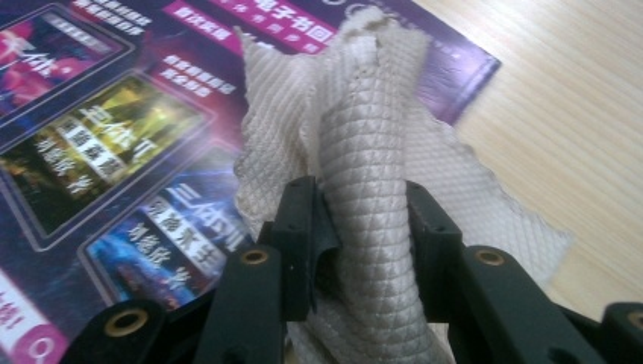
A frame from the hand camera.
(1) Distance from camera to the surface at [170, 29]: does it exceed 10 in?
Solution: Nope
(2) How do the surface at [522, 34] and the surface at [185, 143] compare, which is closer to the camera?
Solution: The surface at [185, 143]
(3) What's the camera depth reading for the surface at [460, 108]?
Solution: 6.2 in
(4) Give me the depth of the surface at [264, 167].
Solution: 4.0 in
